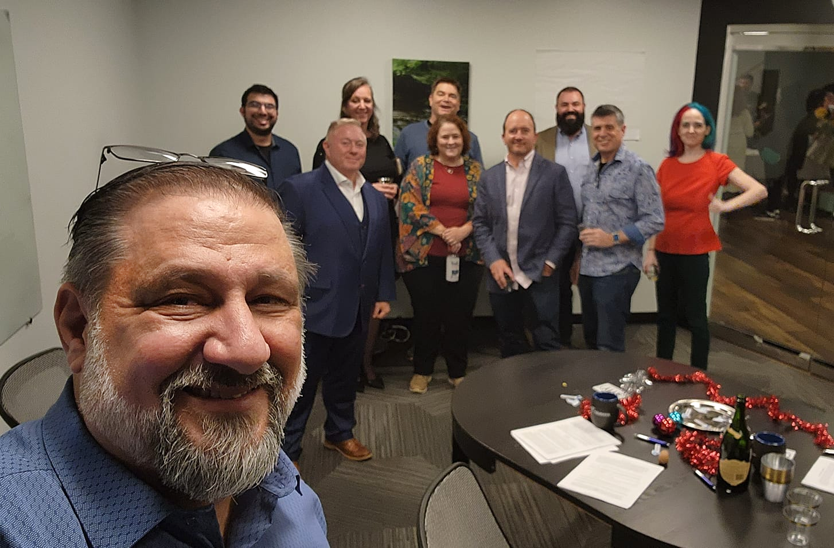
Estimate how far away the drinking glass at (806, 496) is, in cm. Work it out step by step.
Endpoints: (786, 494), (822, 500)
Real size ~ 8.6 cm
Size in pixels = sqrt((822 - 786)**2 + (500 - 494)**2) = 36 px
Focal length ~ 610 px
Depth = focal length * real size / size in pixels = 610 * 8.6 / 36 = 145.7 cm
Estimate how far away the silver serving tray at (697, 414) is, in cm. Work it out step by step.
Endpoints: (668, 407), (731, 420)
Real size ~ 20.5 cm
Size in pixels = sqrt((731 - 668)**2 + (420 - 407)**2) = 64 px
Depth = focal length * real size / size in pixels = 610 * 20.5 / 64 = 195.4 cm
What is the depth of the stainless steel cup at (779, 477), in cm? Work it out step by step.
Endpoints: (777, 453), (777, 503)
Real size ~ 12.2 cm
Size in pixels = 503 - 453 = 50 px
Depth = focal length * real size / size in pixels = 610 * 12.2 / 50 = 148.8 cm
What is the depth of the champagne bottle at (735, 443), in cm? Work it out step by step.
Endpoints: (741, 395), (732, 493)
Real size ~ 24.9 cm
Size in pixels = sqrt((741 - 732)**2 + (493 - 395)**2) = 98 px
Depth = focal length * real size / size in pixels = 610 * 24.9 / 98 = 155.0 cm
